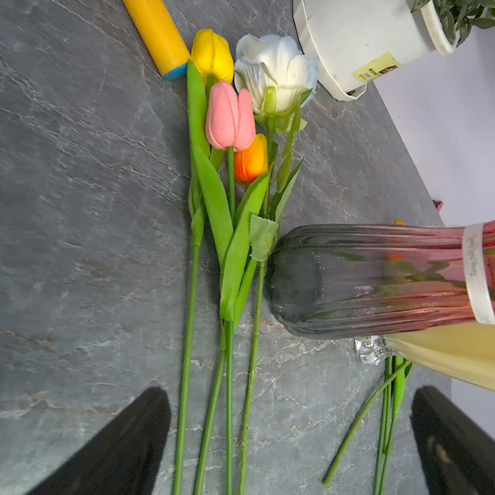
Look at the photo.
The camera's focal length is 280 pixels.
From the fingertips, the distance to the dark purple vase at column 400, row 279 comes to 5.1 in.
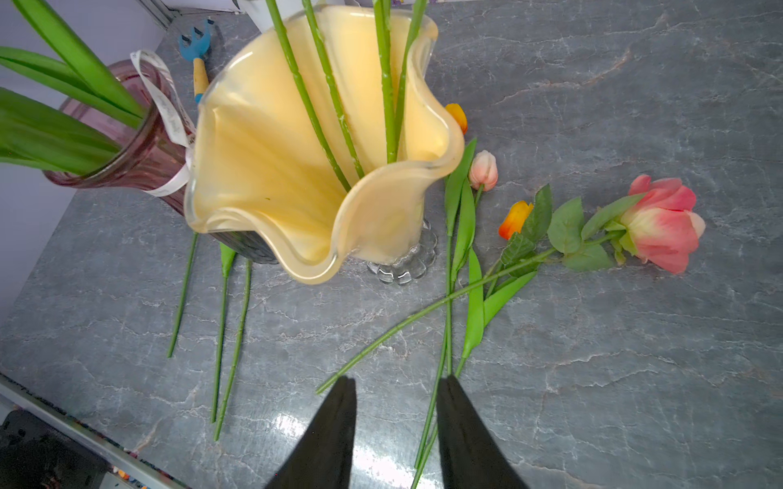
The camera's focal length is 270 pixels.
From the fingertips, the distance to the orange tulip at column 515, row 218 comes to 9.6 in.
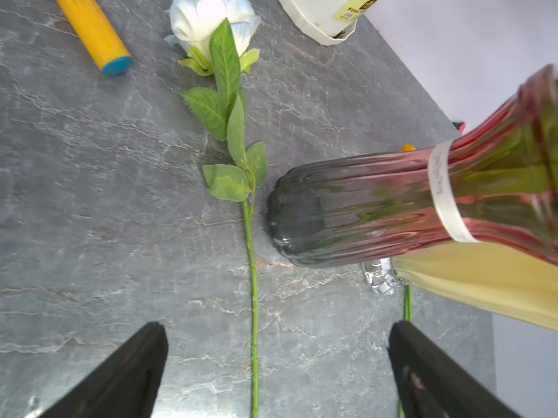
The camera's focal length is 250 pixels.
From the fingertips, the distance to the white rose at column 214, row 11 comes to 9.0 in.
